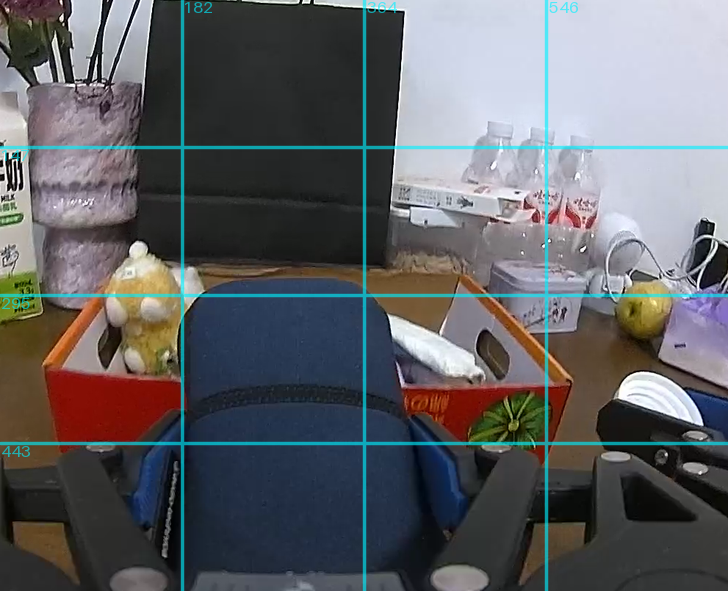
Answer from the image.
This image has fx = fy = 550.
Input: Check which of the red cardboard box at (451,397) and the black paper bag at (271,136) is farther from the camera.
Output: The black paper bag
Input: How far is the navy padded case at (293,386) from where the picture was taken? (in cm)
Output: 13.5 centimetres
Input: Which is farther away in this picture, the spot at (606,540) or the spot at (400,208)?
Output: The spot at (400,208)
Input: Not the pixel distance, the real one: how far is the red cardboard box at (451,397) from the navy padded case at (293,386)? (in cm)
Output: 19.8 centimetres
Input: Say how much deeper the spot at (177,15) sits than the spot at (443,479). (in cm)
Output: 34.2 centimetres
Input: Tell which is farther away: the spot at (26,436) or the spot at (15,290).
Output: The spot at (15,290)
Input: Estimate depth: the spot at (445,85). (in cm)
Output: 62.9 centimetres
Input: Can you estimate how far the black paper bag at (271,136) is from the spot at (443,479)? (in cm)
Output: 45.2 centimetres
